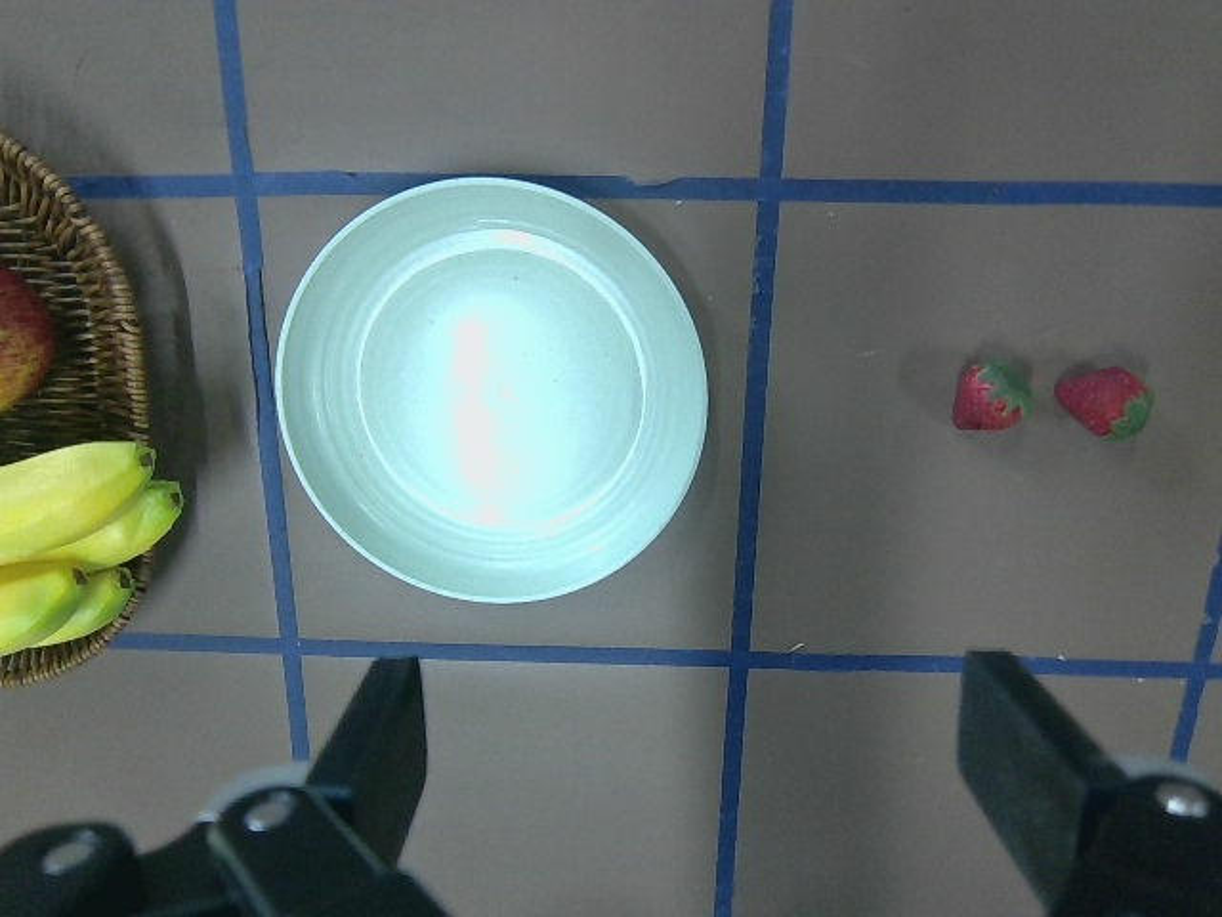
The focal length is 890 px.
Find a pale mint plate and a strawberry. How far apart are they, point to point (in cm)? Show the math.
Pale mint plate: at (493, 390), depth: about 42.3 cm
Strawberry: at (1110, 400), depth: about 39.2 cm
Difference across the image: about 27.6 cm
Depth difference = 42.3 - 39.2 = 3.1 cm
Total distance = sqrt(difference across the image^2 + depth difference^2) = sqrt(27.6^2 + 3.1^2) = 27.8 cm
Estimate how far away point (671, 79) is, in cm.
38.7
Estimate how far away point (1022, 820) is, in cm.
12.1
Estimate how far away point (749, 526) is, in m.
0.445
